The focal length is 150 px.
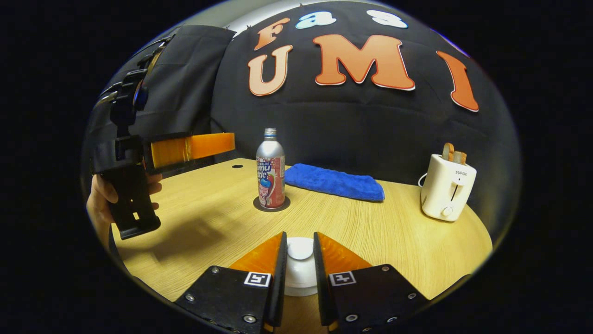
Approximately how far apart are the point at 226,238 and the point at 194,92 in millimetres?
936

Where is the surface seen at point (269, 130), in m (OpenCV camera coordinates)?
(-0.054, -0.088, 0.271)

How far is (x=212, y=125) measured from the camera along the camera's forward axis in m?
0.808

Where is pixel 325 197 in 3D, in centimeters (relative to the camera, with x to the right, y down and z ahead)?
(7.4, 8.2, 39.1)

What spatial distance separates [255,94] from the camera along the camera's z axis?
616mm

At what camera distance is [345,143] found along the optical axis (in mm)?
500

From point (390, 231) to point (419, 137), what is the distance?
13.73 inches

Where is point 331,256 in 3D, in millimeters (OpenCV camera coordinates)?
(26, 77, 96)

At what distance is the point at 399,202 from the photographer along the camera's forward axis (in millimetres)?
341

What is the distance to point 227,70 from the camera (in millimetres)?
656

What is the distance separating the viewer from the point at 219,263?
0.156 meters

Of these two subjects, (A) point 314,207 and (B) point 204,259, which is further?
(A) point 314,207

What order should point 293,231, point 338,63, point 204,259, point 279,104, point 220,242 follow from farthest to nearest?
point 279,104
point 338,63
point 293,231
point 220,242
point 204,259

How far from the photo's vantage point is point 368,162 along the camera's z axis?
0.482 meters

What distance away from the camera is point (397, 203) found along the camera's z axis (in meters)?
0.335

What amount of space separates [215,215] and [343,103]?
0.529 metres

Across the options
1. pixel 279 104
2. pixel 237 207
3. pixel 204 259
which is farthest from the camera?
pixel 279 104

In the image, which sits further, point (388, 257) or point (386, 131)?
point (386, 131)

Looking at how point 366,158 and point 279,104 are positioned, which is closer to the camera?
point 366,158

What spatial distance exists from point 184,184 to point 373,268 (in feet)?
1.864

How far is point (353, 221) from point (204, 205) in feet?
1.157

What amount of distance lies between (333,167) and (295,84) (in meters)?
0.408

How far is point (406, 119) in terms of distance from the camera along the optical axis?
0.348 m
